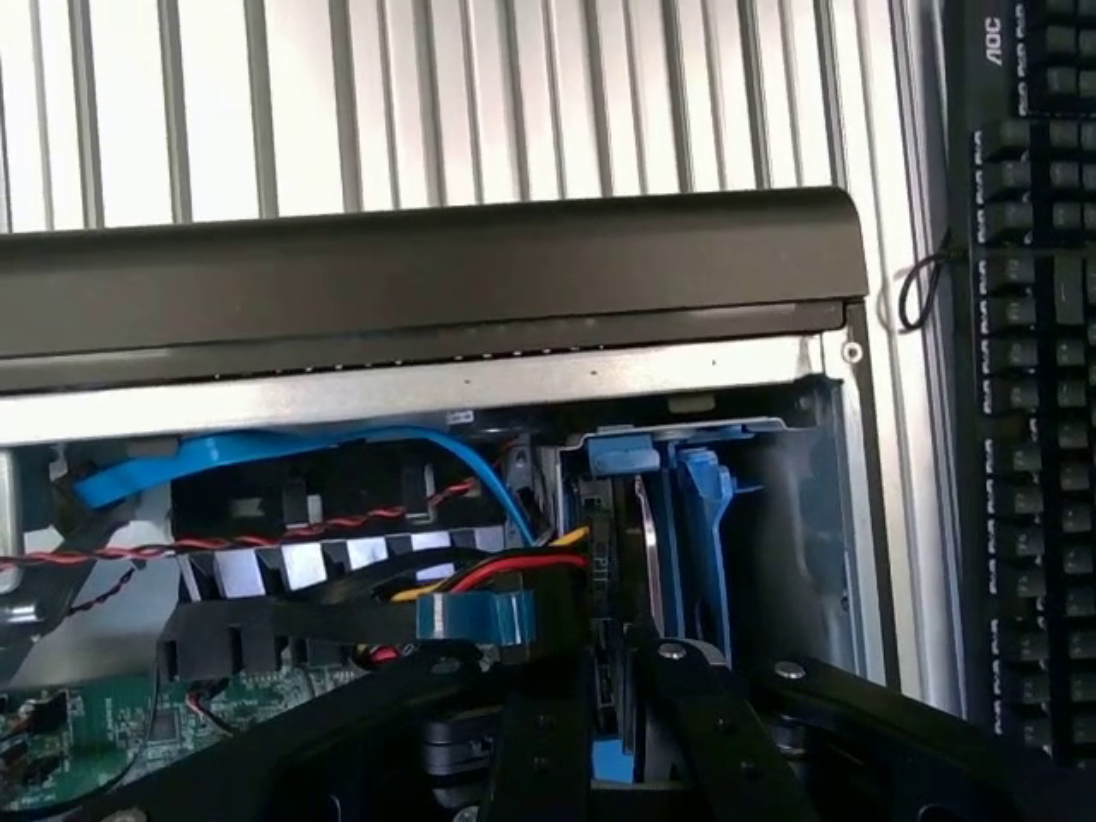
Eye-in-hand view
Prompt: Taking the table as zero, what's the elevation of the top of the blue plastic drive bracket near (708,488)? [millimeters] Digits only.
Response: 152

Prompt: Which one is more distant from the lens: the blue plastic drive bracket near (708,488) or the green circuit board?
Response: green circuit board

